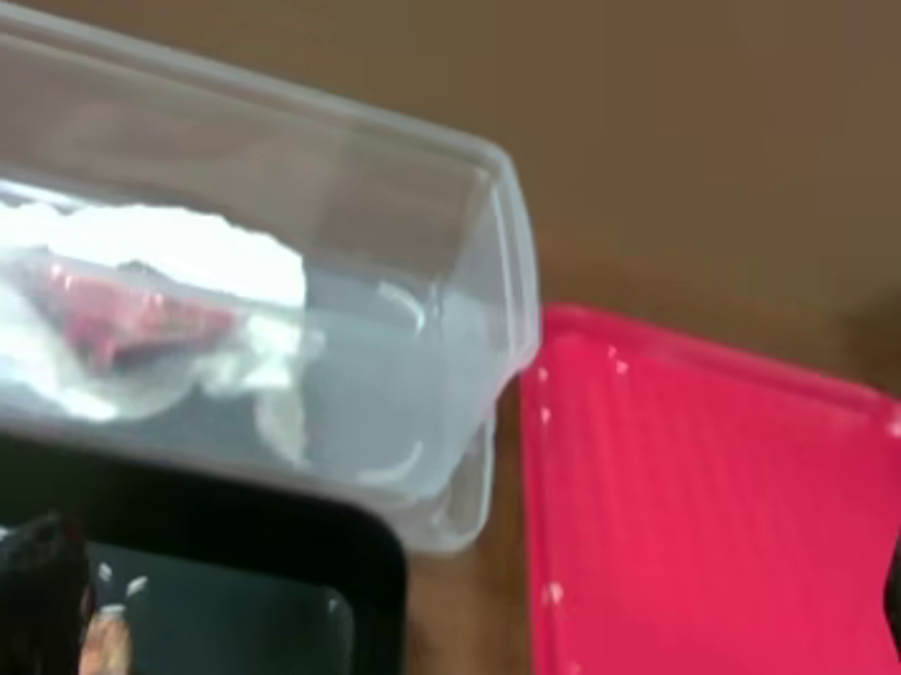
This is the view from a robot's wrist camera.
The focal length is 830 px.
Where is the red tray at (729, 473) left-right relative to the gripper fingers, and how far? 13.0 cm right.
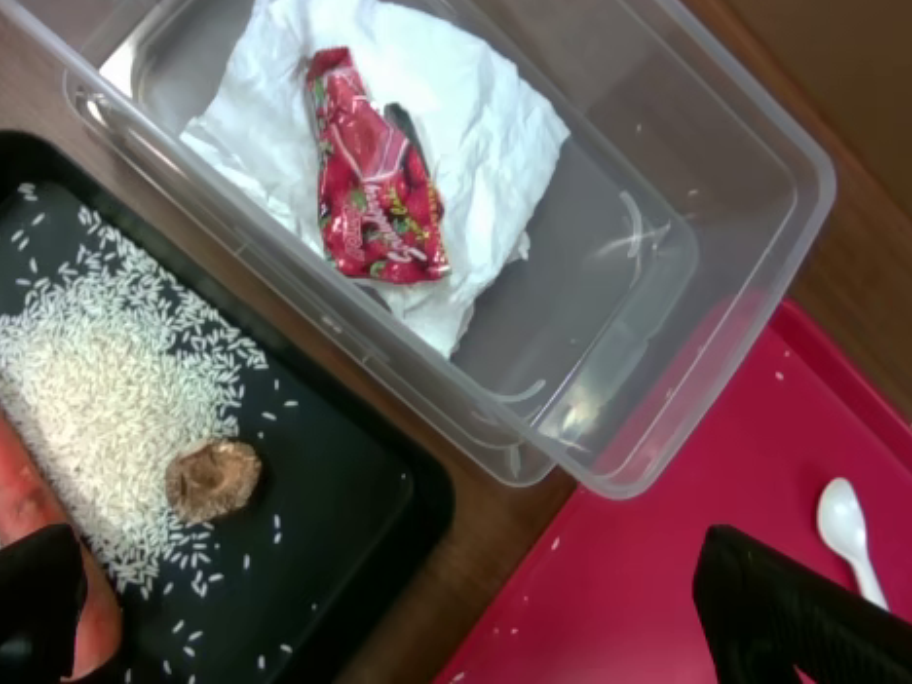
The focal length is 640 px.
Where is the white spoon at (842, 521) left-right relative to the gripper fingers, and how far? 27.8 cm right.
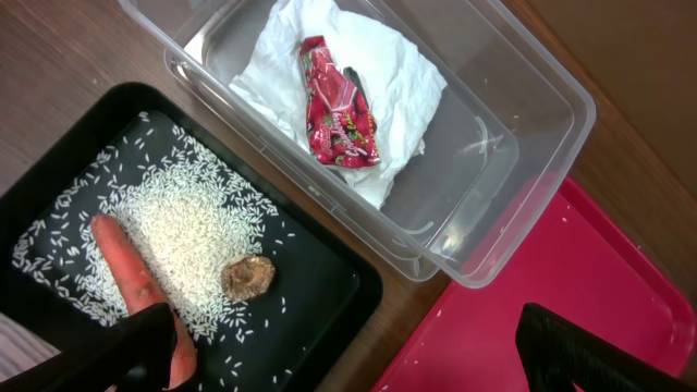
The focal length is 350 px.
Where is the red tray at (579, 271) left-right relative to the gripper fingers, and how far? 26.0 cm right.
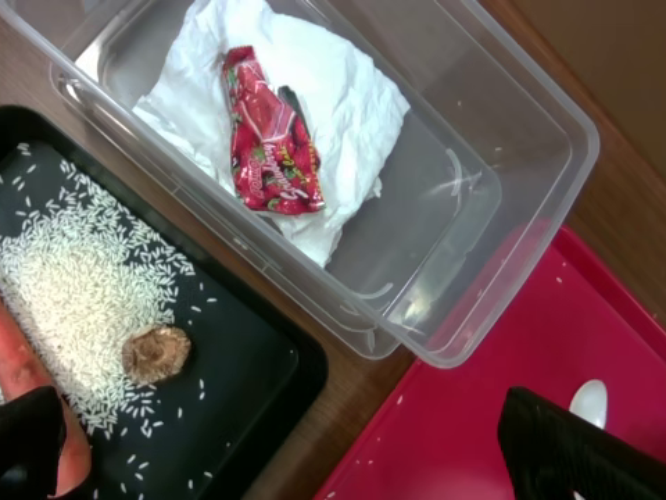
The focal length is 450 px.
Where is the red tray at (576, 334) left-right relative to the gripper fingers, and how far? 25.8 cm right.
